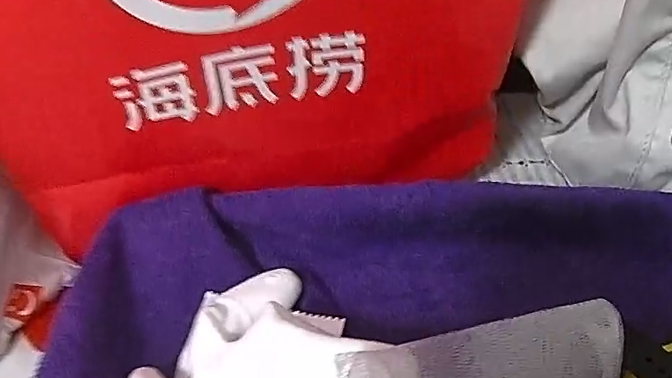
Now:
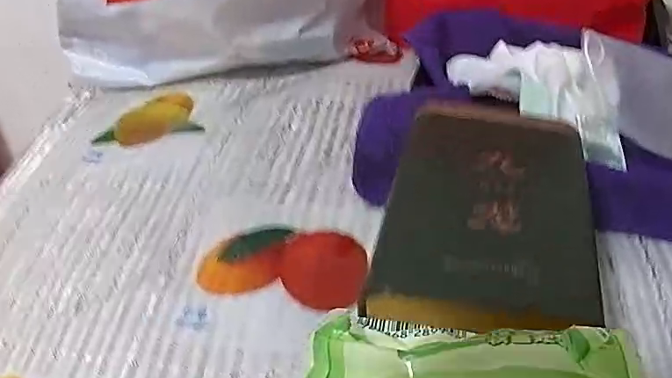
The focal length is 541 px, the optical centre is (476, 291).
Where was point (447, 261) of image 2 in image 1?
out of view
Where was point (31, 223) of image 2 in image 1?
out of view
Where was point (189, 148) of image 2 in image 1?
out of view
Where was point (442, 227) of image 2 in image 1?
out of view
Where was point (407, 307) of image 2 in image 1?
out of view
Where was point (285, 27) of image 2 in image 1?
out of view
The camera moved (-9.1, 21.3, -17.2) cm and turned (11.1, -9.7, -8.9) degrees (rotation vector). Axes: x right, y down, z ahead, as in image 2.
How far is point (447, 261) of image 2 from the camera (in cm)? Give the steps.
Same point in image 1: out of view, so can't triangulate
Depth by eye: about 17.3 cm
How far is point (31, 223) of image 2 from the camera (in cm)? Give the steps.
Same point in image 1: out of view, so can't triangulate
Depth by eye: about 23.6 cm
